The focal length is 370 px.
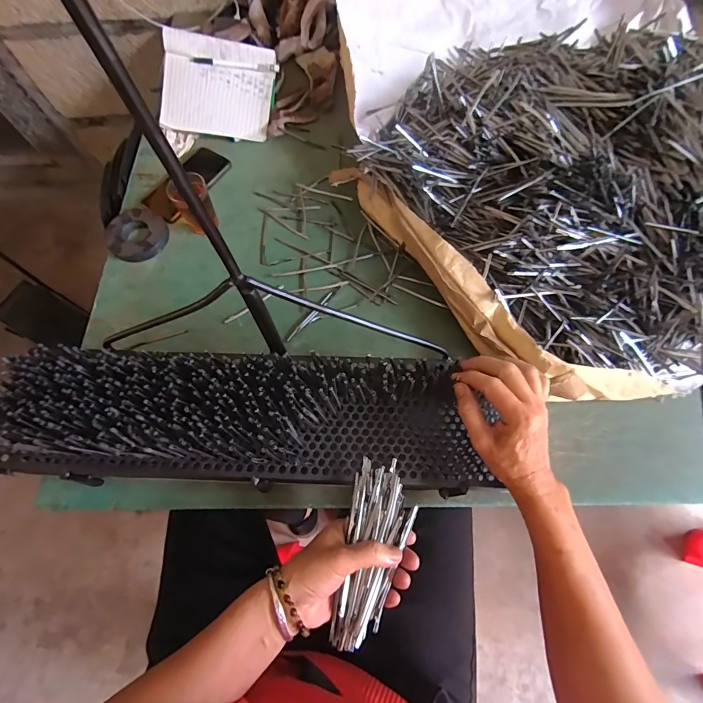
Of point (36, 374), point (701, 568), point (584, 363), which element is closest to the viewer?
point (36, 374)

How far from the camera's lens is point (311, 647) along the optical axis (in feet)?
1.35

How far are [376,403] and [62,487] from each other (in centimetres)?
41.8

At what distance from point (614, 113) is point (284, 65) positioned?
633mm

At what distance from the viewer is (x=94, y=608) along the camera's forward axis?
97.2cm

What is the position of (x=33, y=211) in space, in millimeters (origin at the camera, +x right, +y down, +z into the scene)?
(-1127, -495, 1319)

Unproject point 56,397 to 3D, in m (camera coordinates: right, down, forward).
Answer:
(-0.314, 0.049, 0.397)

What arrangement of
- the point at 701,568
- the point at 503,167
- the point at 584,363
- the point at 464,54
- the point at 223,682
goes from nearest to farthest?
the point at 223,682 → the point at 584,363 → the point at 503,167 → the point at 464,54 → the point at 701,568

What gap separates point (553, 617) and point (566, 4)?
1.13 m

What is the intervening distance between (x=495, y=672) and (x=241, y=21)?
1547mm

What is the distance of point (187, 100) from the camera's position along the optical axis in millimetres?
703

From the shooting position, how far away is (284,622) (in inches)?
12.38

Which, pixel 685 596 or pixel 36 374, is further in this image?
pixel 685 596

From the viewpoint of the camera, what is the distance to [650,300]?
1.542 ft

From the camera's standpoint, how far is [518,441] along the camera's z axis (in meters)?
0.33

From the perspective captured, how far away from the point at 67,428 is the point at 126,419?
0.207 ft

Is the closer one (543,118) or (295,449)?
(295,449)

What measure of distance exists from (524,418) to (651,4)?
989mm

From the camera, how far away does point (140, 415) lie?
38.5cm

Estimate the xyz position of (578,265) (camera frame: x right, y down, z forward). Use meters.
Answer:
(0.294, -0.112, 0.481)

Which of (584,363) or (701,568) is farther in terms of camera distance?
(701,568)

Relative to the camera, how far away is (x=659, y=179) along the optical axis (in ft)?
1.51

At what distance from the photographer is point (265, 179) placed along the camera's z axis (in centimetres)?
66.6
